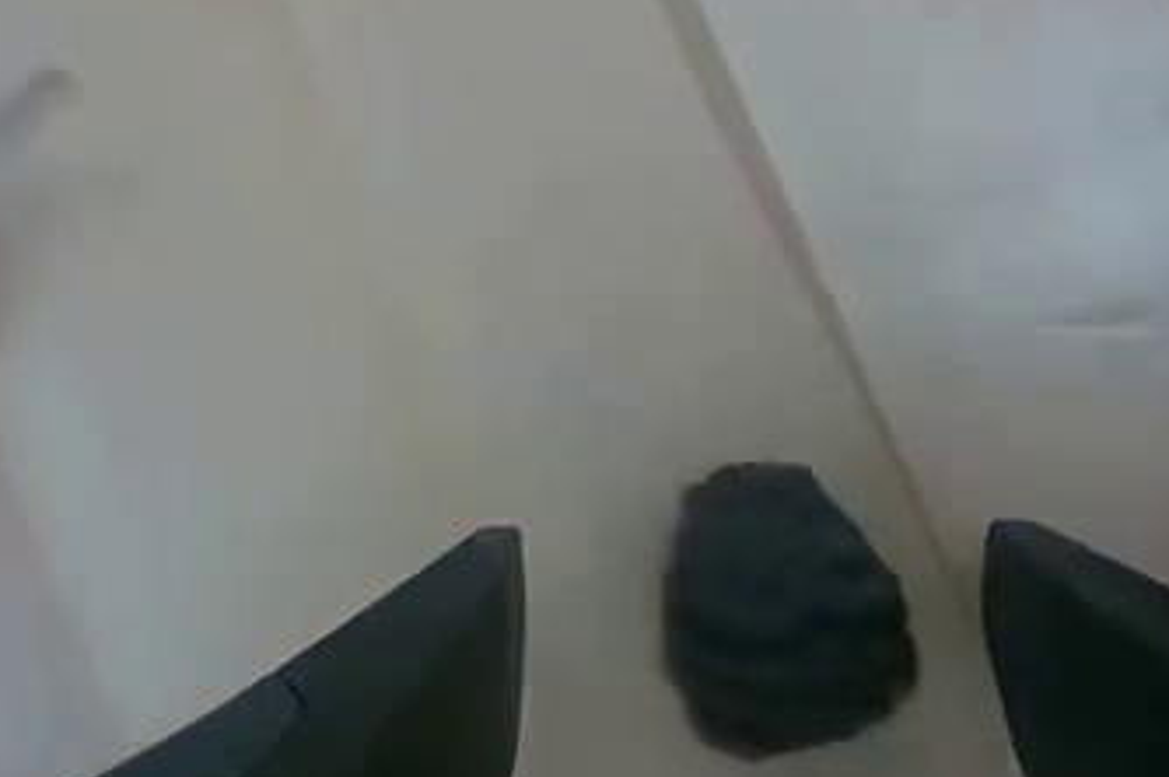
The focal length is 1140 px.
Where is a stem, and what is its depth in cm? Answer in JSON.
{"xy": [1, 124], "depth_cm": 13.5}
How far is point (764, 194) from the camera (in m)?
0.119
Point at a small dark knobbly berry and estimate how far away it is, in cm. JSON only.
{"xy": [785, 614], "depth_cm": 11.4}
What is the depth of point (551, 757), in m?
0.120
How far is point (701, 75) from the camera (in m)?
0.121
